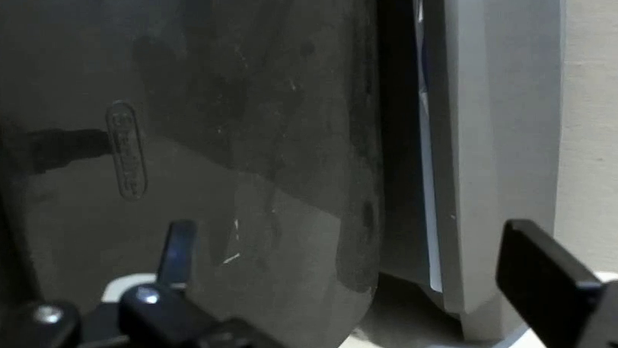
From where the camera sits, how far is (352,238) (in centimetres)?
40.2

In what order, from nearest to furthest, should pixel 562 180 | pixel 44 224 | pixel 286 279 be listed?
pixel 44 224 → pixel 286 279 → pixel 562 180

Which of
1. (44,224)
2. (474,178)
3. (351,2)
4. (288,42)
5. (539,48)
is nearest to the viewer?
(44,224)

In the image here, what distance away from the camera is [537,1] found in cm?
53.9

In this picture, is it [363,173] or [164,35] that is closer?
[164,35]

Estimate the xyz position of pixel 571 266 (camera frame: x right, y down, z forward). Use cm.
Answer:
(6.1, 2.2, 13.7)

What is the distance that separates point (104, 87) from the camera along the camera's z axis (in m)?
0.225

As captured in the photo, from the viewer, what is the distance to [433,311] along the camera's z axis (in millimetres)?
600

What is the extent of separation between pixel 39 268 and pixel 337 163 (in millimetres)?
199

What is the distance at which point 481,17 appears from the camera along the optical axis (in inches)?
17.82

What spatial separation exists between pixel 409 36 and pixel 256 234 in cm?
23.8

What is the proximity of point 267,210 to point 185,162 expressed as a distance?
0.065m

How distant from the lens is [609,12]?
635 millimetres

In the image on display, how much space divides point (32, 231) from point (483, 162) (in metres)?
0.364

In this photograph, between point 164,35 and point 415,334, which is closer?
point 164,35

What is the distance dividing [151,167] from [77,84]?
0.159ft

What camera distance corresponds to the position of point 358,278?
1.385 ft

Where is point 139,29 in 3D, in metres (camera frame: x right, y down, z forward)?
(-0.072, -0.062, 0.233)

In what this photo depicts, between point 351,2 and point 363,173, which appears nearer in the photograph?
point 351,2

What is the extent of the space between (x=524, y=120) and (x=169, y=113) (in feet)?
1.241

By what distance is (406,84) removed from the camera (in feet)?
1.555

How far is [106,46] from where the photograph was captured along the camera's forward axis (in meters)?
0.224

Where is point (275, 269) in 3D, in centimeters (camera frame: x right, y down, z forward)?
(-2.0, 5.6, 32.3)
